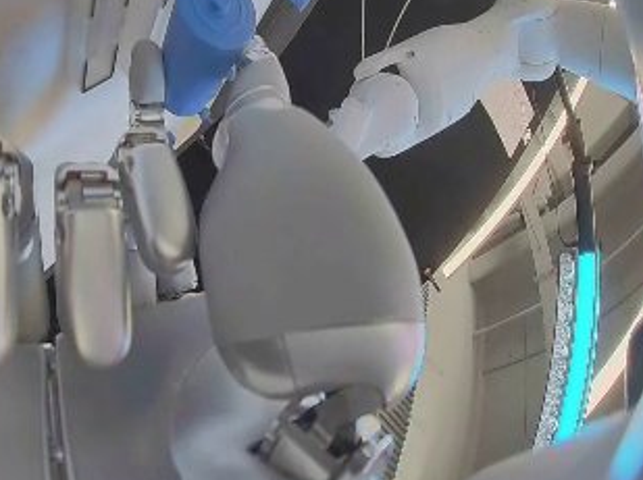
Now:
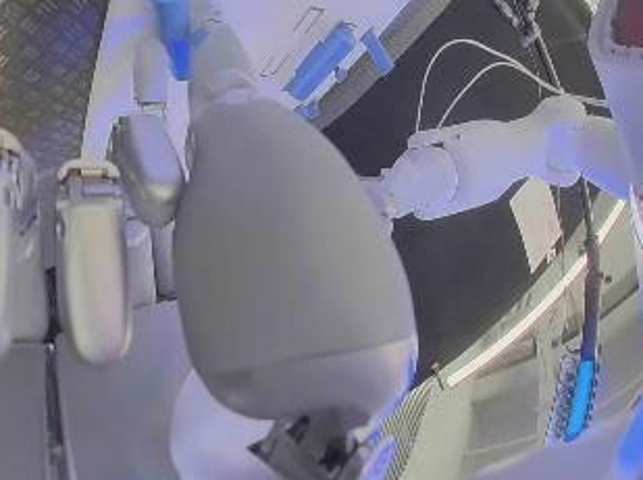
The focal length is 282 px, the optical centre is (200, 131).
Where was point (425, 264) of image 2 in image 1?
[400, 175]
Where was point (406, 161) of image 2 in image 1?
[355, 97]
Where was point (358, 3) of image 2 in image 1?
out of view
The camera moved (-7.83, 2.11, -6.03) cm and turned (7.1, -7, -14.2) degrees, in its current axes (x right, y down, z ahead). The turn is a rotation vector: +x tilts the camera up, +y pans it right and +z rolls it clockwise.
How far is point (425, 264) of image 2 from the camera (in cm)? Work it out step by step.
Same point in image 1: (400, 175)
Lens distortion: too large to triangulate
Estimated depth: about 85.7 cm
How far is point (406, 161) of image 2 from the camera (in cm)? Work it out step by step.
Same point in image 1: (355, 97)
Lens distortion: too large to triangulate
Estimated depth: about 34.9 cm
